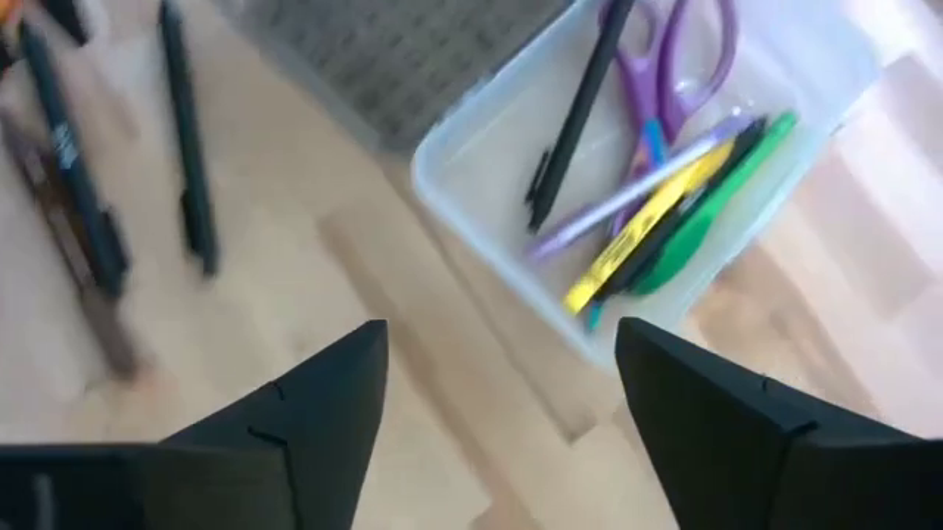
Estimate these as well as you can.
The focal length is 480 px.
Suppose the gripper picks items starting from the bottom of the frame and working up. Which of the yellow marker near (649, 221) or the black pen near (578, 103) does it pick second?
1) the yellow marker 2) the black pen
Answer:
2
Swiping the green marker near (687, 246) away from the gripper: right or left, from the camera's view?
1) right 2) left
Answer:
1
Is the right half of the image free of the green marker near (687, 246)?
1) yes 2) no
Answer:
2
